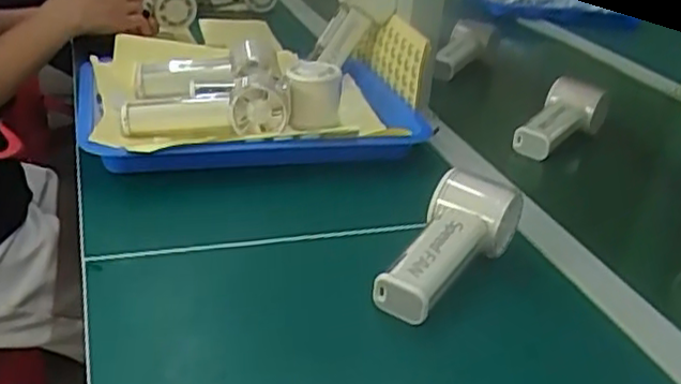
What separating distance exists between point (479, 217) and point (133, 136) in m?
0.347

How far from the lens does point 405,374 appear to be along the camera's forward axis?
0.683m

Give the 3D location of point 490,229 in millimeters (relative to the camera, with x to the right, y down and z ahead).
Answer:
(113, 28, 536)

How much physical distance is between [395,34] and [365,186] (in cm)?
25.6

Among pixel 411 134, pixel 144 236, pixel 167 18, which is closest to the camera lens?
pixel 144 236

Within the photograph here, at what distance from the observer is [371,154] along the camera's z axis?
27.23 inches

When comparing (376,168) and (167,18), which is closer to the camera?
(376,168)

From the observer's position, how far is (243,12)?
1.203 meters

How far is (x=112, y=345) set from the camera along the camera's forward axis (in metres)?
0.584

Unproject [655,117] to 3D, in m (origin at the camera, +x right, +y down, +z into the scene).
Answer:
(0.394, -0.093, 0.895)

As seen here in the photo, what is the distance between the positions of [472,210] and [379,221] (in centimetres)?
8.7

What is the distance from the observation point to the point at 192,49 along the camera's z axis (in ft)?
2.692

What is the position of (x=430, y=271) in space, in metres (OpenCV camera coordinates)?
(0.061, 0.054, 0.485)

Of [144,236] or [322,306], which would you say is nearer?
[144,236]

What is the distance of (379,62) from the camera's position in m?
0.847

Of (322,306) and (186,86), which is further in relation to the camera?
(186,86)

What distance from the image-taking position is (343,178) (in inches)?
26.70

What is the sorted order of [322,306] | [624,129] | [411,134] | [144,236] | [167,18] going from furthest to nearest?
[167,18] > [624,129] > [411,134] > [322,306] > [144,236]

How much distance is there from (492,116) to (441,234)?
61.0 centimetres

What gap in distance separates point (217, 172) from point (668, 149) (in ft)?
2.066

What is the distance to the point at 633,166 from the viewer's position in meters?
0.949

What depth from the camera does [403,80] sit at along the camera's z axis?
87.7 centimetres

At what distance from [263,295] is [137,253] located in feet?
0.398
